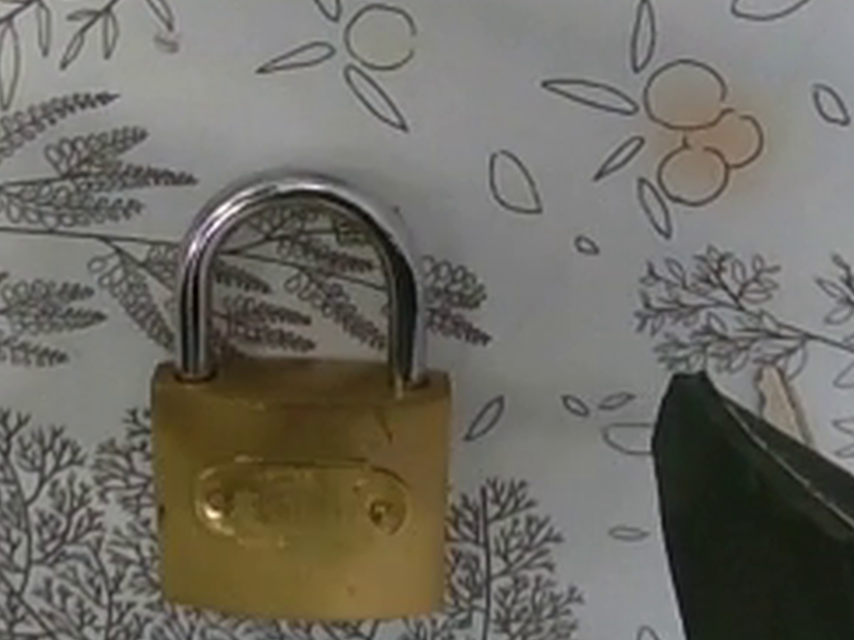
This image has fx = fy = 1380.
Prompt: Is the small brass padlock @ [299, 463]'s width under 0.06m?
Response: Yep.

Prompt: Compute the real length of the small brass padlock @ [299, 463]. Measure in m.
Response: 0.055

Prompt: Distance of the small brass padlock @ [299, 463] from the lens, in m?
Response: 0.166

